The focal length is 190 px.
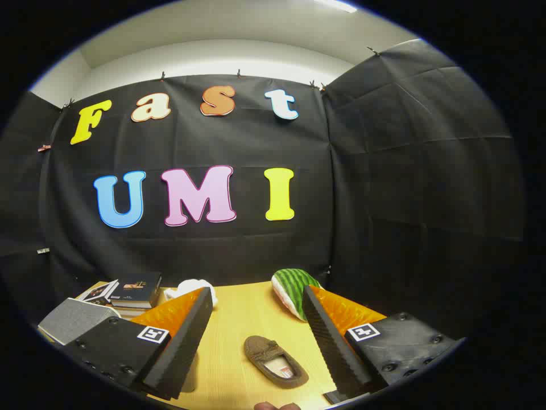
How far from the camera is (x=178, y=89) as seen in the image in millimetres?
820

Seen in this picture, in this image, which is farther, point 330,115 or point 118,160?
point 330,115

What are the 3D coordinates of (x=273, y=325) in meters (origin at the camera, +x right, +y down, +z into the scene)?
(0.011, 0.433, 0.473)

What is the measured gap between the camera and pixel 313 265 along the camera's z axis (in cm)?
109.1

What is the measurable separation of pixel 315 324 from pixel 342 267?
1.055 meters

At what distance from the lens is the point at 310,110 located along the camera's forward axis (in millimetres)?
1137

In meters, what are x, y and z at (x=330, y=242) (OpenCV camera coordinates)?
(0.376, 0.276, 1.145)

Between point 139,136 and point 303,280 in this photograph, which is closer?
point 303,280

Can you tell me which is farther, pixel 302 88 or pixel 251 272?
pixel 302 88

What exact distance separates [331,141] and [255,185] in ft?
2.082

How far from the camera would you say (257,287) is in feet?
2.526

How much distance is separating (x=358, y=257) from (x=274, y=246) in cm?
48.0

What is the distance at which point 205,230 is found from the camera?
2.911 ft

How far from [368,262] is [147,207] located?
118.6 cm

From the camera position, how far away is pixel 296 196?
106.6 centimetres

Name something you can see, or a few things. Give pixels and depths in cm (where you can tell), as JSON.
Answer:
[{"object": "brown slipper-style shoe", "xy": [275, 361]}, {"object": "wooden table", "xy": [243, 319], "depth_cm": 50.7}, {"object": "grey fabric box", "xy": [74, 320]}]

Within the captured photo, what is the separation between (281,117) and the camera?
1.053 metres

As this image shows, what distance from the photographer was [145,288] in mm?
483
